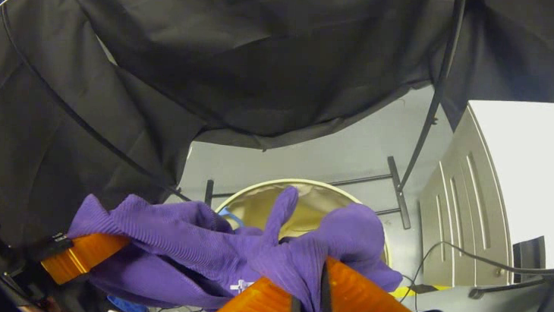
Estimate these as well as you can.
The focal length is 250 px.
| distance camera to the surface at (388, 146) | 109.7 cm |
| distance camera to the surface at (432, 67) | 90.6 cm |
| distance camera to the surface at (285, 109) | 108.0 cm |
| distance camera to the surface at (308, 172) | 113.9 cm |
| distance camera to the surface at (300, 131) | 118.8 cm |
